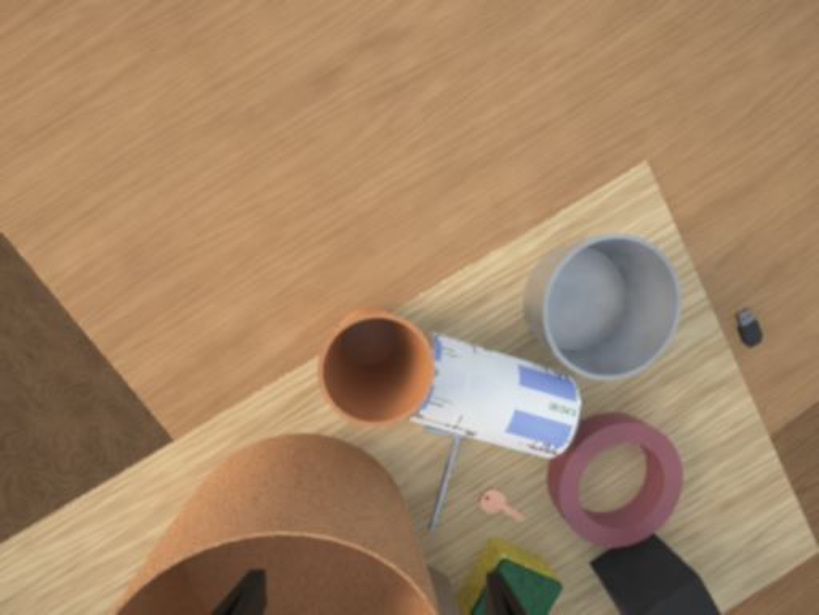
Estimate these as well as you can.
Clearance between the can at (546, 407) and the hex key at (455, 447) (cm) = 1.8
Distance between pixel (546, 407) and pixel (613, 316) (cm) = 11.6
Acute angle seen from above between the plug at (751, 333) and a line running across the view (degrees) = 63
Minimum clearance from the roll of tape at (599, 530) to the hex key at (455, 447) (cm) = 8.3
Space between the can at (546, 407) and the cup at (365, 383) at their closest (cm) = 0.4
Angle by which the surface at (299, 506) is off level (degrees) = 89
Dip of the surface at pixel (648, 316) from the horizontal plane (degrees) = 82
